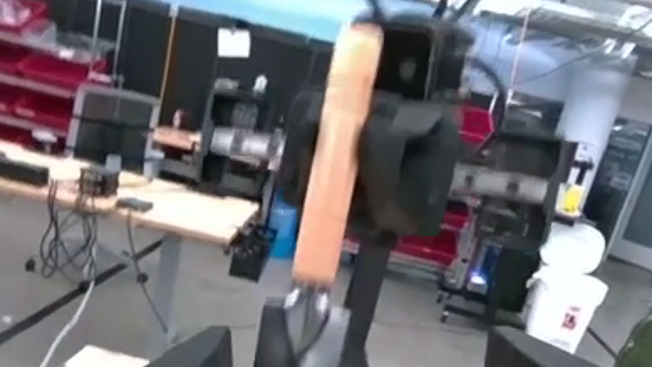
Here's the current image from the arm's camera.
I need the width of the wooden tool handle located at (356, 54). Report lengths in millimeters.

15 mm.

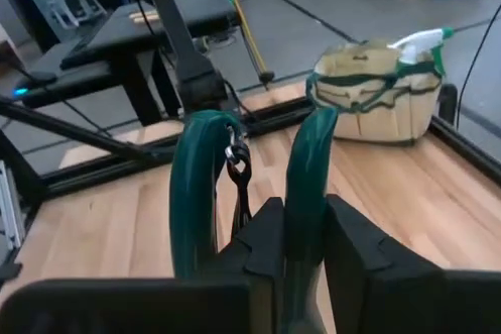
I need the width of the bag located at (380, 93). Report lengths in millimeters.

201 mm.

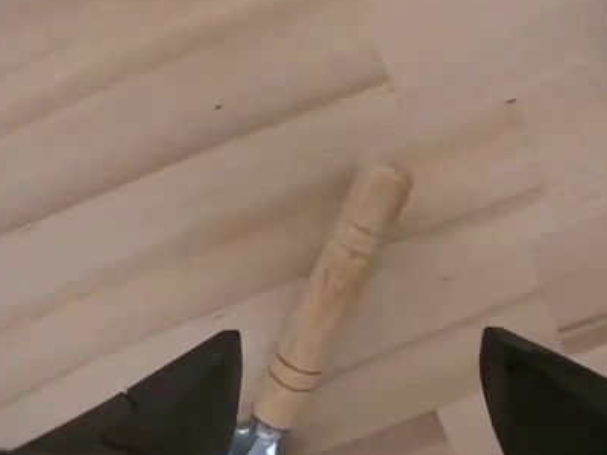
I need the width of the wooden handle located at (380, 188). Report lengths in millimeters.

16 mm.

